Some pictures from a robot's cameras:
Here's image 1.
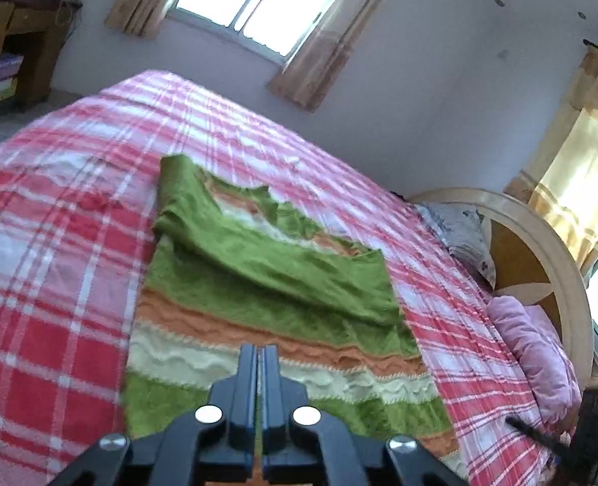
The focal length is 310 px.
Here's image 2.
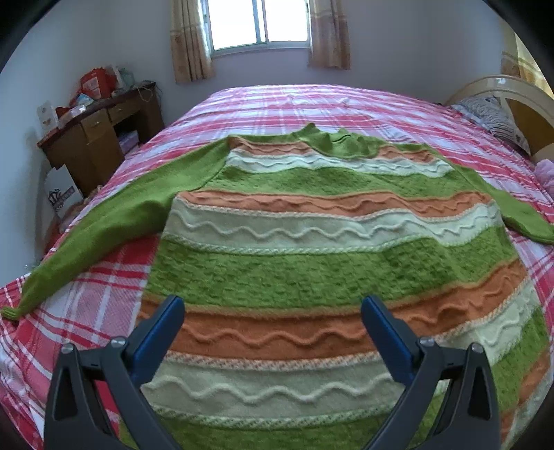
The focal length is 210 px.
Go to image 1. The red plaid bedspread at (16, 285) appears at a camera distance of one hundred forty-one millimetres.
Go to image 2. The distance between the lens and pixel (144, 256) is one hundred fifty-eight millimetres.
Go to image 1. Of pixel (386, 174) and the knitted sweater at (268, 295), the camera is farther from pixel (386, 174).
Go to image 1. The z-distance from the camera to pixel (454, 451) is two hundred eighty-six millimetres.
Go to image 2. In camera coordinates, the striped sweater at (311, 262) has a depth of one hundred forty-seven millimetres.
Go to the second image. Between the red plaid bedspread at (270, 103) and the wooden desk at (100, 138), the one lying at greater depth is the wooden desk.
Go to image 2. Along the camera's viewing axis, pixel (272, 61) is one thousand four hundred seventeen millimetres out.
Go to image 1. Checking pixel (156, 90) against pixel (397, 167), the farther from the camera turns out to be pixel (397, 167).
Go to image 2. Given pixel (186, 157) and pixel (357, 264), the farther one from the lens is pixel (186, 157).
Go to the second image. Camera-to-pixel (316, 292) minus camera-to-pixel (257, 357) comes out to twenty-six millimetres.
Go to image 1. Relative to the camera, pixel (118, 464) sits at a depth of forty-six millimetres.
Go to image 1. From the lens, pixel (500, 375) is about six hundred thirty-three millimetres away.
